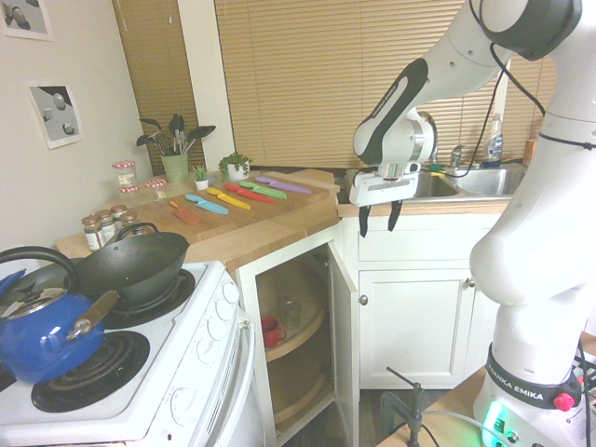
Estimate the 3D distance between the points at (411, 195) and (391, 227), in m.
0.105
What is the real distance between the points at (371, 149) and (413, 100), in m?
0.139
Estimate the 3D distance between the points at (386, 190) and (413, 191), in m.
0.092
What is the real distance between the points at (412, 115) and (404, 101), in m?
0.172
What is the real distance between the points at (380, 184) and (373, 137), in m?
0.208
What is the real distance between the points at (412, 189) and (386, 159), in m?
0.233
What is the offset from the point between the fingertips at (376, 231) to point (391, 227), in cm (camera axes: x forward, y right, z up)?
0.4, 4.3, 1.0
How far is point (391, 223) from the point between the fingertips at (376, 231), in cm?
4.8
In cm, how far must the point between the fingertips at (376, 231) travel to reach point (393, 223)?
5.2
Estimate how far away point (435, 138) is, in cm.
79.2
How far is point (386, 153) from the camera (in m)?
0.777
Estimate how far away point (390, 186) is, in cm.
95.2
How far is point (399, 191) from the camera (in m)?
0.970
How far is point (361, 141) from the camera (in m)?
0.778
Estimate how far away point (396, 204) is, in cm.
99.4
